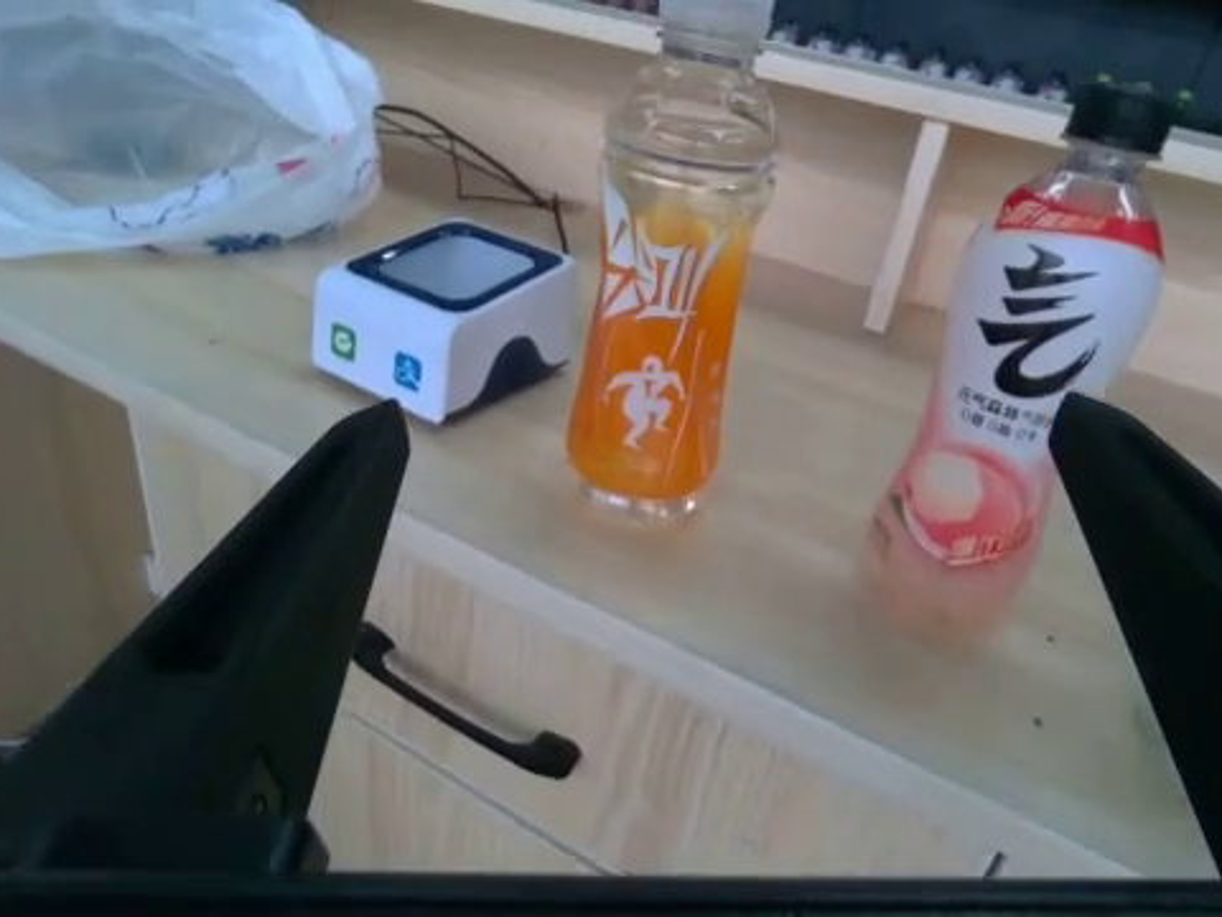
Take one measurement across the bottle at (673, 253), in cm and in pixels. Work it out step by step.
True span ≈ 5.3 cm
Edges: (604, 245), (746, 263)
Apparent span = √((746 - 604)² + (263 - 245)²) = 143 px
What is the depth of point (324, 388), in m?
0.450
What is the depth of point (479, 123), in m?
0.863
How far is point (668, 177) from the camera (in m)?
0.284
